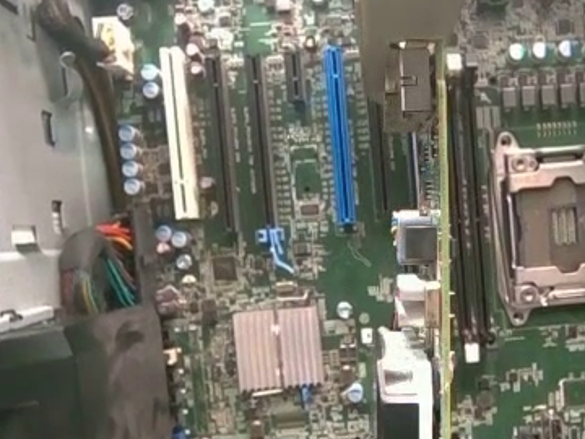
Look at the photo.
Q: What's the distance to the CPU socket near <558, 226> from the camera position? A rough figure will do. Tell me briefly.
A: About 328 mm from the camera.
Q: camera distance: the gpu near <410, 413> less than the small heatsink near <278, 348>? (Y/N)
A: Y.
Q: Can you tell how far the spot at <459, 348> is from the camera? A rough figure will do. Answer in a sentence.
A: I'd say 327 mm.
Q: If I'm looking through this camera, how far away is the motherboard near <574, 397>? A rough figure will do. Tell me briefly.
A: 327 mm from the camera.
